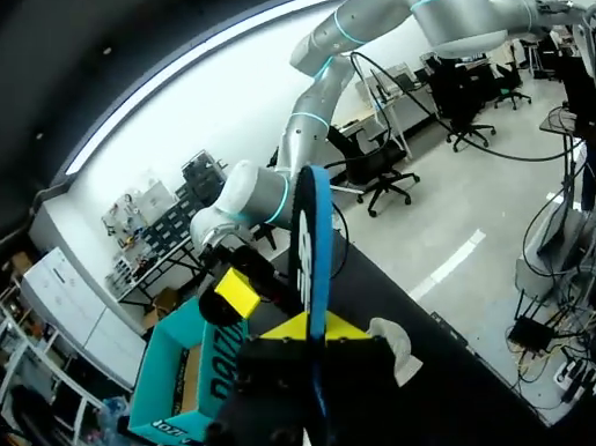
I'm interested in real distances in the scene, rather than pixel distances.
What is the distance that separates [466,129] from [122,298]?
16.816ft

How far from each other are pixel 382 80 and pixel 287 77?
4.362ft

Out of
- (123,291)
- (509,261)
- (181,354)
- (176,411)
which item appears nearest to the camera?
(176,411)

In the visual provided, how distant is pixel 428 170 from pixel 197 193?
2566 millimetres

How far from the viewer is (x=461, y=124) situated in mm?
2246

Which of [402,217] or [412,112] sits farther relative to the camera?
[412,112]

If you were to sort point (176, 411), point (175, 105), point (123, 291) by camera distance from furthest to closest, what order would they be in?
point (123, 291) → point (175, 105) → point (176, 411)

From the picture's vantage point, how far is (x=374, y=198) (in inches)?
87.93

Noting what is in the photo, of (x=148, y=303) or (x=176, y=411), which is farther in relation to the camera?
(x=148, y=303)

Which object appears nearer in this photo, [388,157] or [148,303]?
[388,157]

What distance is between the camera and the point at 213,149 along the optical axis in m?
2.867

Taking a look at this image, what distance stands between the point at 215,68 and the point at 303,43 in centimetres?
284.4

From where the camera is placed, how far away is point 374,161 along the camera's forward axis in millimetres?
2053

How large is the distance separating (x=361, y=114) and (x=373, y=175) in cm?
108.9

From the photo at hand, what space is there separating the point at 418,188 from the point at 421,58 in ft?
8.491

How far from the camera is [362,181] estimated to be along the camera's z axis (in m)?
2.125

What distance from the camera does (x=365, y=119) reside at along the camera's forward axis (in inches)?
96.73

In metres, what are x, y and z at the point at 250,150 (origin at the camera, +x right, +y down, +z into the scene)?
(-0.605, -0.911, 2.954)

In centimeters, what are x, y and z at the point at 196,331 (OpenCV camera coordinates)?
(-33.7, 34.9, 69.2)

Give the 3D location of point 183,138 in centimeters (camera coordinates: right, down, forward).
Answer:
(-147.8, -108.5, 275.1)

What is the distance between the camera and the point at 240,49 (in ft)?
8.261

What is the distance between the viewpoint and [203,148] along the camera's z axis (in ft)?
9.306

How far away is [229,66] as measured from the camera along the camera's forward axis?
8.434 feet
